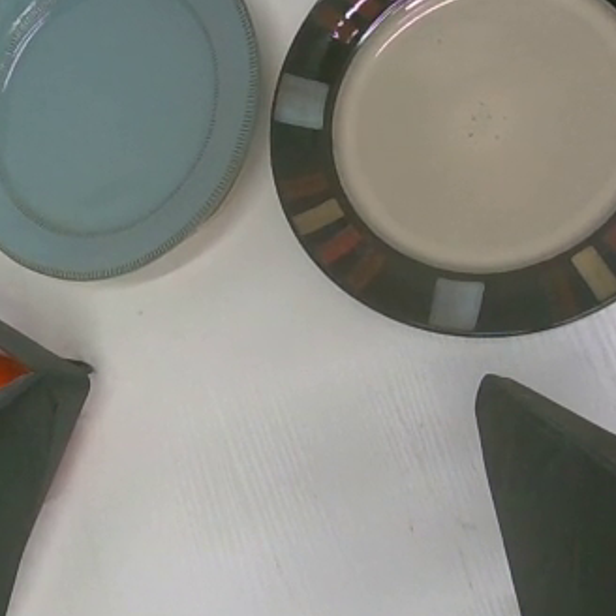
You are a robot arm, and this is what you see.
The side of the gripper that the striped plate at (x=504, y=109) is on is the right.
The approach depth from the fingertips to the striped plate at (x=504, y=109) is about 234mm.
